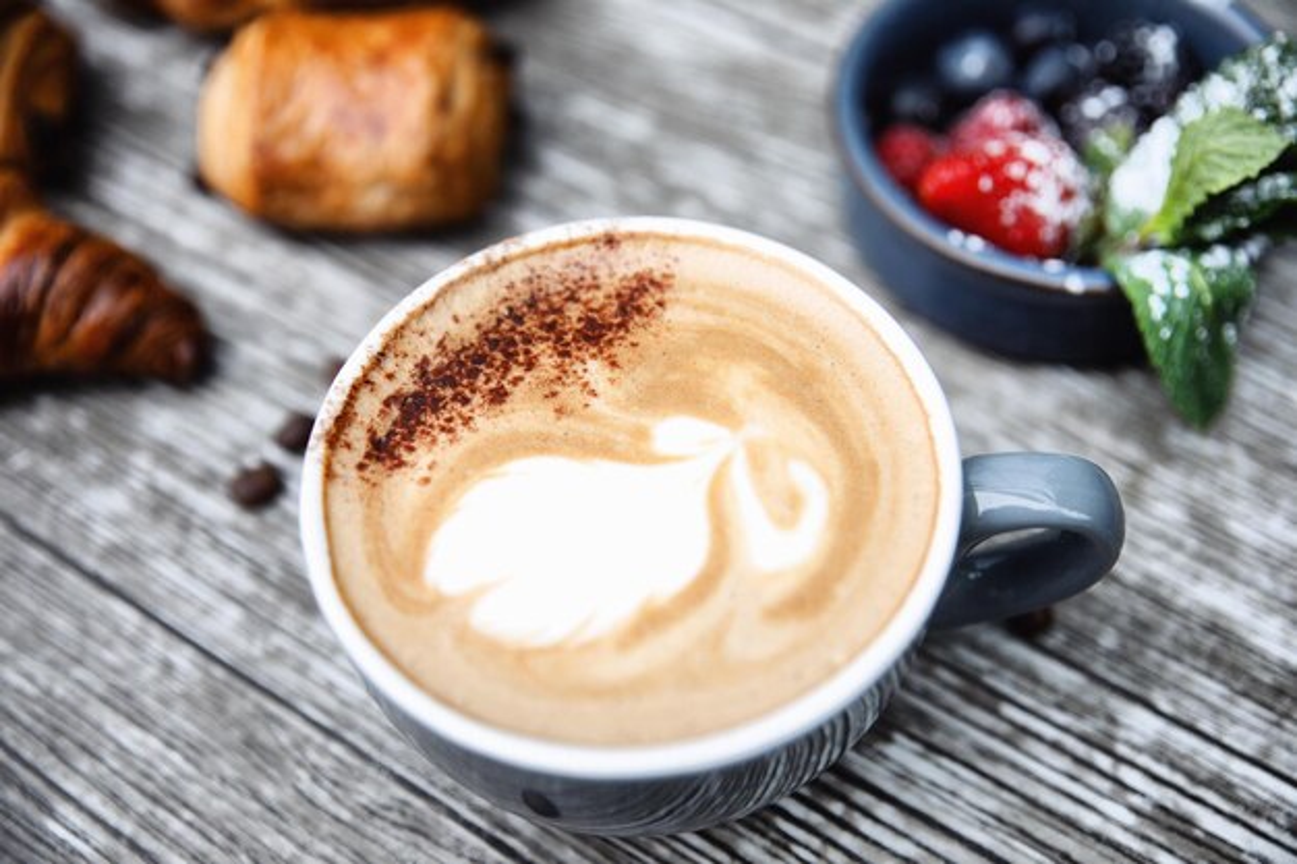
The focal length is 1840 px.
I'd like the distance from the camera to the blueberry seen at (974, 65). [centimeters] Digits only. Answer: 38.5
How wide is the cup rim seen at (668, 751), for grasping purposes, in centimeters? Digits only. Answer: 9.4
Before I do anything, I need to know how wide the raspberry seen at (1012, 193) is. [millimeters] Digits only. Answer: 23
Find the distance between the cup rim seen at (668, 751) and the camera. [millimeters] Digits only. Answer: 261
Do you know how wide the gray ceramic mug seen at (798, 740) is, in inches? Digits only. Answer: 4.5
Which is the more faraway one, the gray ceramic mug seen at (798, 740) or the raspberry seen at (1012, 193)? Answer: raspberry
